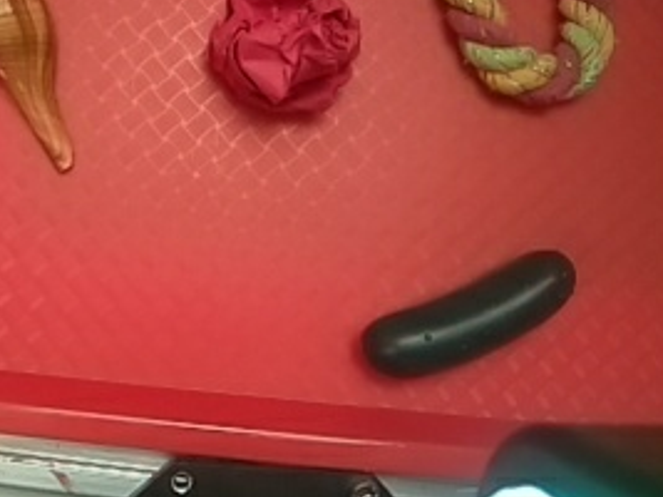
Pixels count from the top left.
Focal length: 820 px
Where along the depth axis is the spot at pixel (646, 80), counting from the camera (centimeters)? I'd estimate 31.8 centimeters.
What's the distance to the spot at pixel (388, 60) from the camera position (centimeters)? It's 30.0 centimeters away.
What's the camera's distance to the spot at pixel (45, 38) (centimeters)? Somewhere near 26.3 centimeters.
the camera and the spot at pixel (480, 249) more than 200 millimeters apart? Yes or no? Yes.
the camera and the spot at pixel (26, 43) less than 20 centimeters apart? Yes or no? No.
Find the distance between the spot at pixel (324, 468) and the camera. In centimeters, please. 27.6 centimeters.
